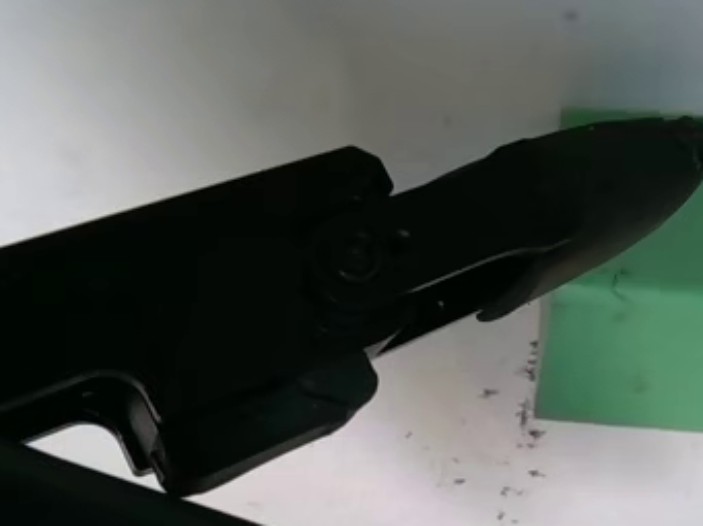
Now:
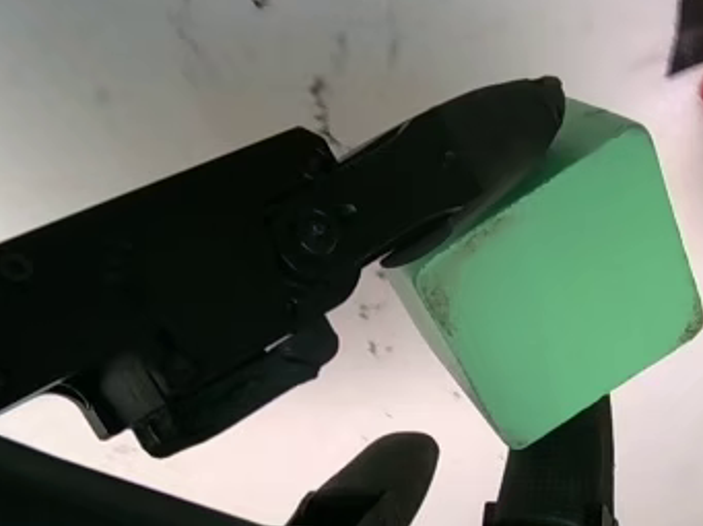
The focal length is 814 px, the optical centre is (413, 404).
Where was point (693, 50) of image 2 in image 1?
out of view
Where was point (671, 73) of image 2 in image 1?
out of view
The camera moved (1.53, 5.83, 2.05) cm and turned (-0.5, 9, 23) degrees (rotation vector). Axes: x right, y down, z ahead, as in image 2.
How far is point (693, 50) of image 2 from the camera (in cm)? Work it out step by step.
In image 1: out of view, so can't triangulate
Depth by eye ≈ 24.1 cm
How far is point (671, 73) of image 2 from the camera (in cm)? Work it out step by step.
In image 1: out of view, so can't triangulate
Depth by eye ≈ 24.6 cm
